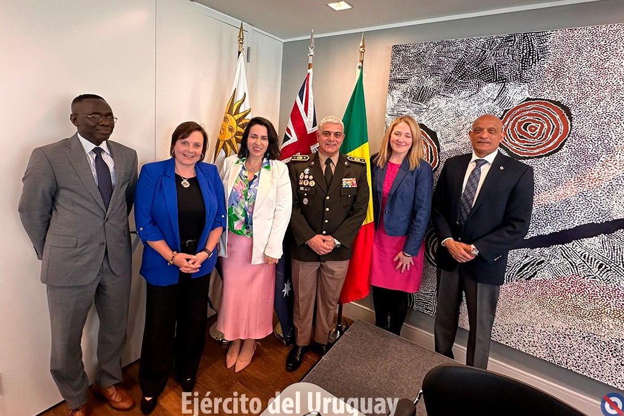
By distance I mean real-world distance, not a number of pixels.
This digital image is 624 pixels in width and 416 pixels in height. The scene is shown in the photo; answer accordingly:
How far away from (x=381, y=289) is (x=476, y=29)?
2005 mm

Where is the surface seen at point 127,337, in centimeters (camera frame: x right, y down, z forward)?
(-127, 89, 222)

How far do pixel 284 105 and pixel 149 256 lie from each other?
2.06m

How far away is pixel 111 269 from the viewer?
176 centimetres

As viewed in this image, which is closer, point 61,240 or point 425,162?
point 61,240

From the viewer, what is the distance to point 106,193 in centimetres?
170

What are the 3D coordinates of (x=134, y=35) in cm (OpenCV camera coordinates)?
(-112, -108, 199)

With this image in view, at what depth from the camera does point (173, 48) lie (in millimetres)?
2244

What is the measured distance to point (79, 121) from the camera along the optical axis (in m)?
1.59

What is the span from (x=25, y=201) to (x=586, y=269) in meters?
3.11

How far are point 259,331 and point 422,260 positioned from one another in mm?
1301

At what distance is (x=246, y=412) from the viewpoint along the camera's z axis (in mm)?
2049

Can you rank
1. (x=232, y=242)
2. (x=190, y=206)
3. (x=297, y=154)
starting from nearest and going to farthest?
(x=190, y=206) → (x=232, y=242) → (x=297, y=154)

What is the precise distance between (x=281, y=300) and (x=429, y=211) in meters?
1.30

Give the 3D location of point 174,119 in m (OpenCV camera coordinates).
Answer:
(-1.00, -0.65, 2.35)

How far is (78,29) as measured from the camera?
1.73 meters

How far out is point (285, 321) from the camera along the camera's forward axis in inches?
106

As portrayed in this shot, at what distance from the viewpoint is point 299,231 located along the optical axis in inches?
91.6

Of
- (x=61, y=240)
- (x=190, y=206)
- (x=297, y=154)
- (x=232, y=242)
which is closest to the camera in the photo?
(x=61, y=240)

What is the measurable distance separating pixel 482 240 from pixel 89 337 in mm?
2480

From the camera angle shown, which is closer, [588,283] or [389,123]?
[588,283]

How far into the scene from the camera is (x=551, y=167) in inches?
86.2

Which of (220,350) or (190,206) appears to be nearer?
(190,206)
